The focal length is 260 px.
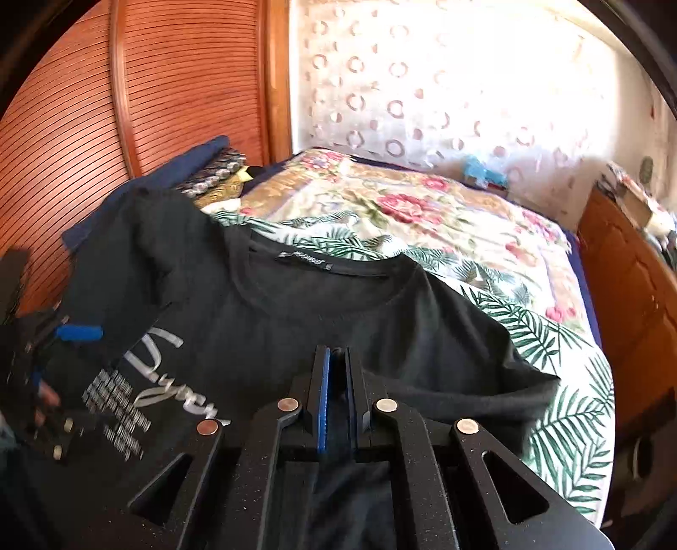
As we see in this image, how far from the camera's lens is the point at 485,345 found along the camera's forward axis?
0.494 ft

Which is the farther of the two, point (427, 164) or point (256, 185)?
point (427, 164)

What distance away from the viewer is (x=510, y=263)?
2.093ft

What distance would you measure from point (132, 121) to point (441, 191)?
114.1 centimetres

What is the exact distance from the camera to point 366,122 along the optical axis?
158.5cm

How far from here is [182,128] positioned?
0.652 m

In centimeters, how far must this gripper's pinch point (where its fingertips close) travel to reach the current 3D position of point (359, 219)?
67.0

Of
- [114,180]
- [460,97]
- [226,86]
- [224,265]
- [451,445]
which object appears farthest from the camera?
[460,97]

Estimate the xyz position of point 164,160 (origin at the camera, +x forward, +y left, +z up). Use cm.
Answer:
(65.5, 52.6, 42.3)

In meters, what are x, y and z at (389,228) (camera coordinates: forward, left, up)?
(0.731, -0.166, 0.187)

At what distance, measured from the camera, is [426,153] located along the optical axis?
153.5 cm

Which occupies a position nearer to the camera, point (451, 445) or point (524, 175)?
point (451, 445)

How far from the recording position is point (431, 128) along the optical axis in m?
1.412

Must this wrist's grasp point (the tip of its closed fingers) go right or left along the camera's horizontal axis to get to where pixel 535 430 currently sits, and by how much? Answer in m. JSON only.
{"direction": "right", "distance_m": 0.110}

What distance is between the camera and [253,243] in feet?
0.766

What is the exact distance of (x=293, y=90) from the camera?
64.11 inches

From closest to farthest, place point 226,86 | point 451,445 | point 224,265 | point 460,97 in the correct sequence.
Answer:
point 451,445
point 224,265
point 226,86
point 460,97

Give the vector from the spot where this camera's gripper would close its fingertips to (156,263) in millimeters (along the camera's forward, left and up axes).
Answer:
(67, 152, 63)

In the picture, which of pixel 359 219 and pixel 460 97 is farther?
pixel 460 97

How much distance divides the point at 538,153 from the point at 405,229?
1.368 metres

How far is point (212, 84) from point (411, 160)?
53.82 inches

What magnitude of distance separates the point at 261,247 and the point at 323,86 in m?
1.959

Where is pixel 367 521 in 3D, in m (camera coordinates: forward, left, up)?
(0.085, -0.016, -0.098)

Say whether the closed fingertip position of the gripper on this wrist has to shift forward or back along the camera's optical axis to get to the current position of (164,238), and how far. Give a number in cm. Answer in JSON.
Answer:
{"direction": "forward", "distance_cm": 7.2}

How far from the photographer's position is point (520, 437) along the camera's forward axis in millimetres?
101

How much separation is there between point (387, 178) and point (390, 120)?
815mm

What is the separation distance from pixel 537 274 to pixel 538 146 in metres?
1.225
